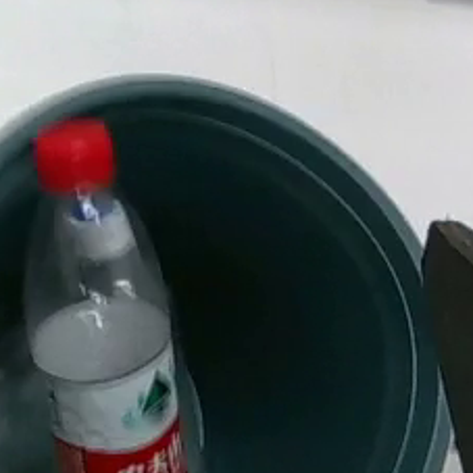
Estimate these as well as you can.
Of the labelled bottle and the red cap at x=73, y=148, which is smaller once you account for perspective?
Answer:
The red cap.
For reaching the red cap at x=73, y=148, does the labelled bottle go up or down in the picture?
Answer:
Up.
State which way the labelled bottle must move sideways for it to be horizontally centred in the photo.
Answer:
Right.
